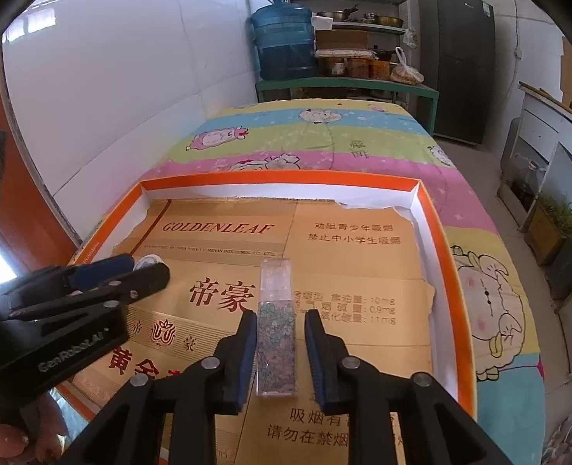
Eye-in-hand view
Q: Judging by depth only, is the spot at (447, 107) nearer to the viewer than the spot at (421, 189)?
A: No.
Q: Distance from the spot at (447, 107) to the spot at (80, 287)? Give it in centimetres. No need to be exact.
A: 226
Q: Measure the straight-line distance from the spot at (421, 189) to the spot at (389, 437). Give it in centimetres. No need to be exact.
A: 19
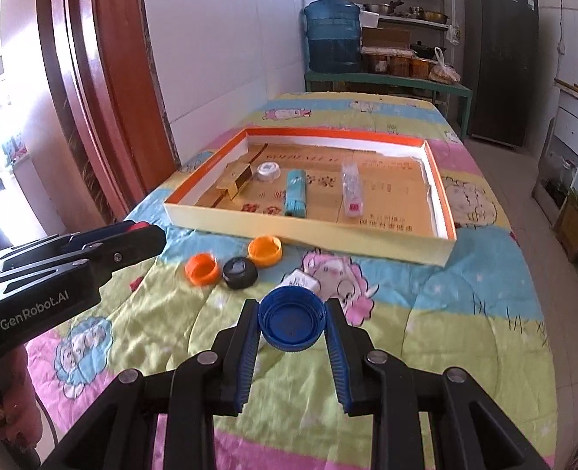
Q: Judging by depth only, is the spot at (291, 86) nearer to the viewer than the spot at (229, 46)?
A: No.
Q: Distance from the spot at (247, 356) to the spot at (332, 462)? Give it in centimetres. No need to be exact.
A: 10
Q: Measure the straight-line distance from the spot at (412, 331) to the spot at (229, 46). Give it in centimetres. No need to be exact.
A: 64
